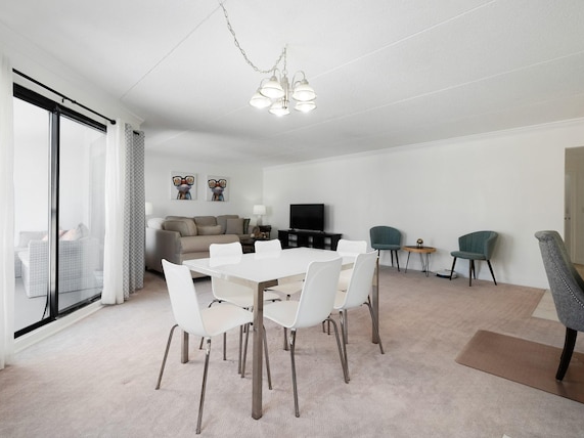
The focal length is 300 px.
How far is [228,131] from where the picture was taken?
4923mm

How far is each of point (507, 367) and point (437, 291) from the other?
219cm

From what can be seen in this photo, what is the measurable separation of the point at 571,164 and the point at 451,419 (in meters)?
7.37

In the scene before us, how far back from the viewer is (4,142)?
2.01 metres

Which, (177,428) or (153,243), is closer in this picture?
(177,428)

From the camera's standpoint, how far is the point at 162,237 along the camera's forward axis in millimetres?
4924

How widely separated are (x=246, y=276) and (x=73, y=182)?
110 inches

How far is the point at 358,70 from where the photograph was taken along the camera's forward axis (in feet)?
9.11

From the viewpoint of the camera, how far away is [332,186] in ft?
23.8

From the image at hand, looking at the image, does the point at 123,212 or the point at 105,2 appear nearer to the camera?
the point at 105,2

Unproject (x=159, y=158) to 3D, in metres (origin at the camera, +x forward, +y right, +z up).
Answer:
(7.19, -3.24, 1.48)

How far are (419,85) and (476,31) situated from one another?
91 cm

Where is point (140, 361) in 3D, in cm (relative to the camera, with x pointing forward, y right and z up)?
(217, -111, -105)

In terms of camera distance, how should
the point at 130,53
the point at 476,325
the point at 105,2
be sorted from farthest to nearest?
the point at 476,325 → the point at 130,53 → the point at 105,2

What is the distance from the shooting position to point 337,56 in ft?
8.34

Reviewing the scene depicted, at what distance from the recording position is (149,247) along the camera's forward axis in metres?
5.32

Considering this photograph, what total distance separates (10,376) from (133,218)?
2316 mm

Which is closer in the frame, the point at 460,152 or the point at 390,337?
the point at 390,337

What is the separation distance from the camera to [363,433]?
151 centimetres

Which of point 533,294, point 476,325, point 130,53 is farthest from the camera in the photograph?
point 533,294

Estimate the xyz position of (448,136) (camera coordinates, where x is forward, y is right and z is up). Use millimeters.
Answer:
(5203, 2670, 1408)

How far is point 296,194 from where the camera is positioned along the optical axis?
811 centimetres

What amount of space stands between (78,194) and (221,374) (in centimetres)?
278
